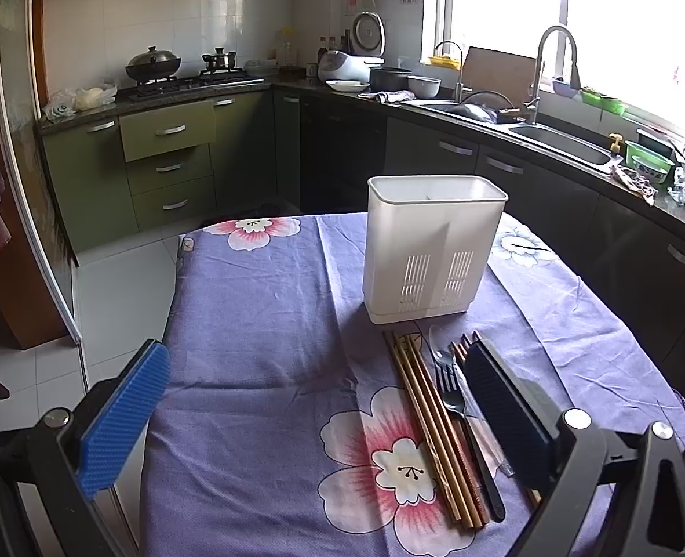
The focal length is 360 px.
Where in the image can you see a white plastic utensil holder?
(436, 250)

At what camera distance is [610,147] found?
1.01 m

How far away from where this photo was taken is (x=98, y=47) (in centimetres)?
136.5

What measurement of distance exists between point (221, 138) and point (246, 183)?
0.33m

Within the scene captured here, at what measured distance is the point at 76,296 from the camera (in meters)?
1.36

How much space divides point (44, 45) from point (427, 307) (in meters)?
2.31

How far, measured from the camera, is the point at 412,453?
28.3 cm

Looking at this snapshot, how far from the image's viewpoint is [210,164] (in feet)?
5.76

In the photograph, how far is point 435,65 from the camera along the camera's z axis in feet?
5.01

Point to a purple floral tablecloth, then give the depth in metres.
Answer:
(262,328), 0.396 metres

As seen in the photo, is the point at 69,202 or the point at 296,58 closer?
the point at 69,202

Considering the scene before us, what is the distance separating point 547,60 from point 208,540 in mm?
1789

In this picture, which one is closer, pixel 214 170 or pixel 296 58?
pixel 214 170

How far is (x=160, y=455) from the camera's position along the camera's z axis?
0.26m

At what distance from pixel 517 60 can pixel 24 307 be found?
7.544 ft

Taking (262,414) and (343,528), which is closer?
(343,528)

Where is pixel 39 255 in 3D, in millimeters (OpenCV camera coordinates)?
(-1040, -52, 900)

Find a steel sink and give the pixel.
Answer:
[566, 148]

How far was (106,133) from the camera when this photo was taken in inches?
50.98

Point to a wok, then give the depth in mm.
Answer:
(153, 64), 1394 mm

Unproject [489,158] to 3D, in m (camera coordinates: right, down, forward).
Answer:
(0.445, -0.346, 0.954)
